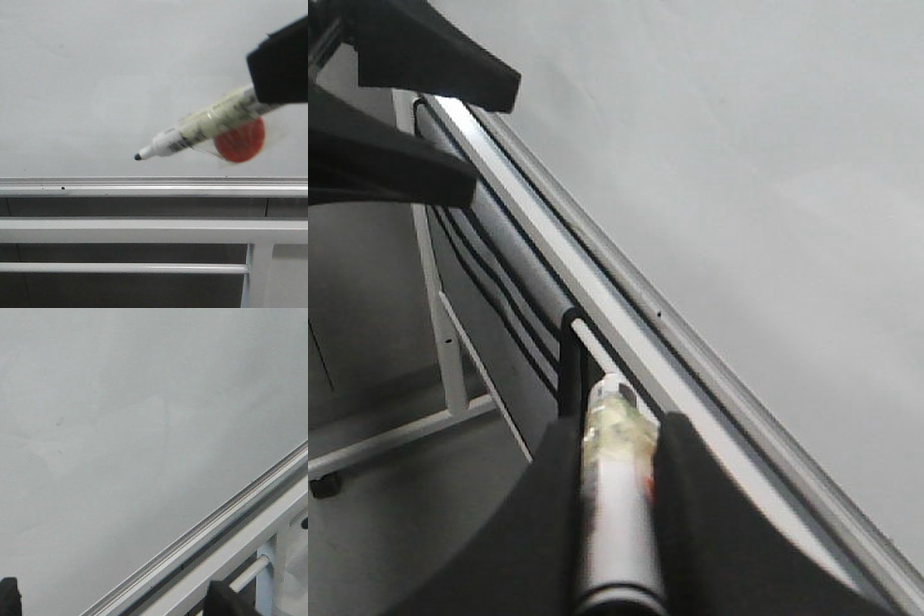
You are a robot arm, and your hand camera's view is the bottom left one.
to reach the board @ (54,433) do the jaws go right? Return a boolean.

false

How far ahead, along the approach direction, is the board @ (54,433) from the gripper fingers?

7.7 centimeters

